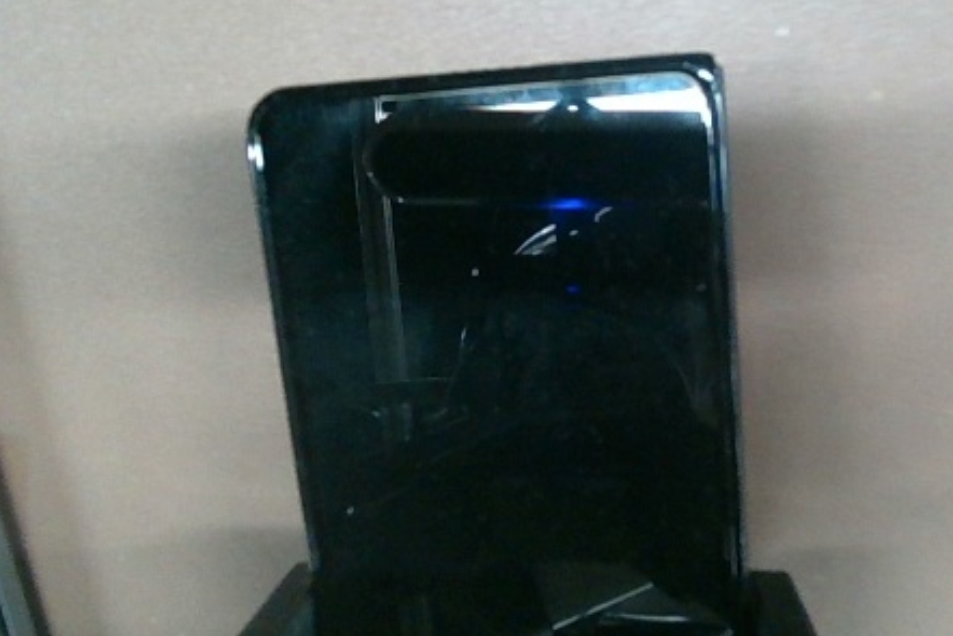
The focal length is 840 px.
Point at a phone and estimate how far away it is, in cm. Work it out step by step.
Position in the image: (496, 249)
Endpoints: (299, 460), (736, 428)
Span in pixels = √((736 − 299)² + (460 − 428)²) = 438 px
Physical span ≈ 6.7 cm
Depth = focal length × physical span / span in pixels = 840 × 6.7 / 438 = 12.8 cm
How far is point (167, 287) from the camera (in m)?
0.151
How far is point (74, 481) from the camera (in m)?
0.162
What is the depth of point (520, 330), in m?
0.122
